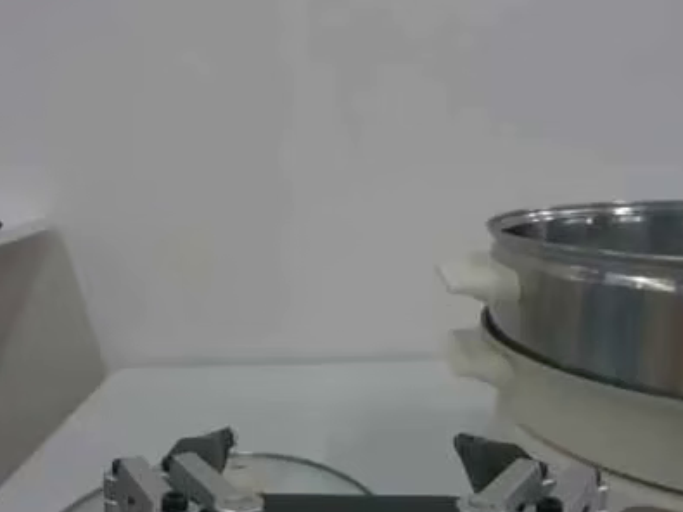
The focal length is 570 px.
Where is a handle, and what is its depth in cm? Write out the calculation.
Pixel: (478, 277)
Endpoints: (441, 278), (517, 278)
Apparent span = 517 − 441 = 76 px
Actual span ≈ 5.1 cm
Depth = focal length × actual span ÷ apparent span = 570 × 5.1 ÷ 76 = 38.2 cm
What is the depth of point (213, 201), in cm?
72.0
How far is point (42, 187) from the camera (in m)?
0.728
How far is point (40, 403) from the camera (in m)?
0.815
